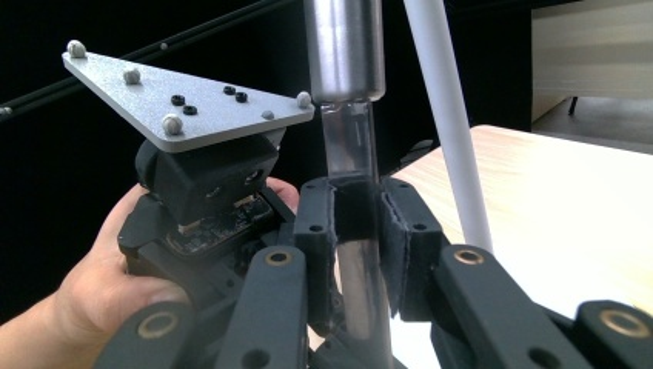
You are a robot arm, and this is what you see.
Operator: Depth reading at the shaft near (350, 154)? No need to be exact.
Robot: roughly 4 inches
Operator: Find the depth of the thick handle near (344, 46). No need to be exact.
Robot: roughly 4 inches
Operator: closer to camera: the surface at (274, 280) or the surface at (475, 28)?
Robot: the surface at (274, 280)
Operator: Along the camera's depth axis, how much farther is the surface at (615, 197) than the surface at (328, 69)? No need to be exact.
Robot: roughly 12 inches
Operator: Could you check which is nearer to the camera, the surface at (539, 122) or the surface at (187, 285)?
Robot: the surface at (187, 285)
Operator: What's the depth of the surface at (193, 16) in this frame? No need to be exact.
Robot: roughly 40 inches
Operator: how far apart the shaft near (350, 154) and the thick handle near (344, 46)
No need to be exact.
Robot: roughly 1 inch
